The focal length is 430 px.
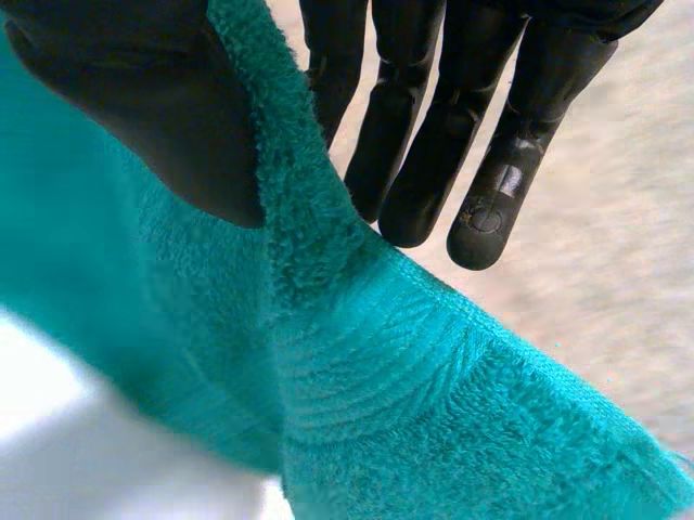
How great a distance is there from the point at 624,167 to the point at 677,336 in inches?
9.19

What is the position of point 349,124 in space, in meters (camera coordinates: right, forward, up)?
(0.011, 0.736, 0.228)

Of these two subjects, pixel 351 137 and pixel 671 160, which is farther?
pixel 351 137

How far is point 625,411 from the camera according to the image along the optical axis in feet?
1.964

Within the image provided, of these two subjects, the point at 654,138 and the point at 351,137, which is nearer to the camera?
the point at 654,138

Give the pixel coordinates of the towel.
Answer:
[433,412]

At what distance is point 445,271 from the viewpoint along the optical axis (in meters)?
0.695

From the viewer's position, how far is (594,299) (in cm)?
59.6

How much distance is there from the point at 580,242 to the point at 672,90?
0.212 meters

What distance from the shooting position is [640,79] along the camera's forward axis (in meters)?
0.535

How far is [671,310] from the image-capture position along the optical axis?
1.822 feet

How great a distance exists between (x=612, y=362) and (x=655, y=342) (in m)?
0.060

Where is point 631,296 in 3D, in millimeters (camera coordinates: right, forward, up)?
(391, 574, -54)

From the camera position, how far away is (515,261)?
0.640 meters

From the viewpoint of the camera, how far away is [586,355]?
612mm

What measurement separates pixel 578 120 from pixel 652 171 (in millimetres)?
113

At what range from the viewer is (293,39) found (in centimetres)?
76.2
